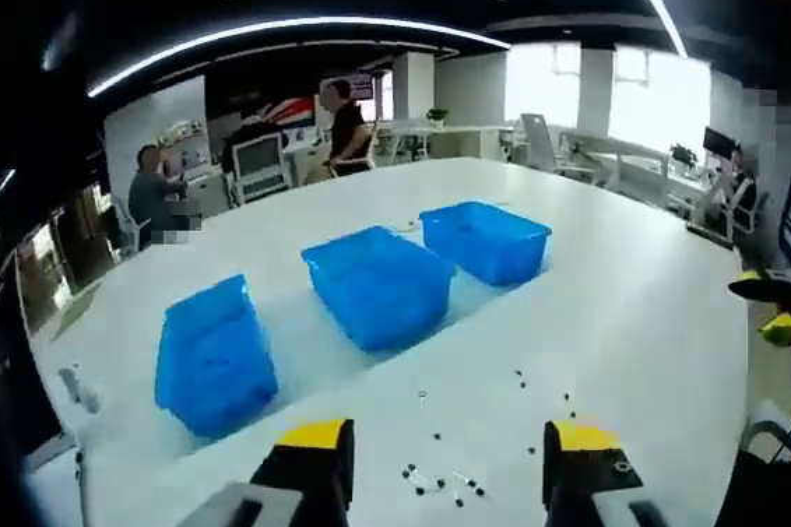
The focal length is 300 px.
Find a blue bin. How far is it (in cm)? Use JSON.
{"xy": [501, 263], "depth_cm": 34.7}
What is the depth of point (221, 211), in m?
2.207
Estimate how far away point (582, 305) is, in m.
0.332
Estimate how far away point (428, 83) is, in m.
4.752
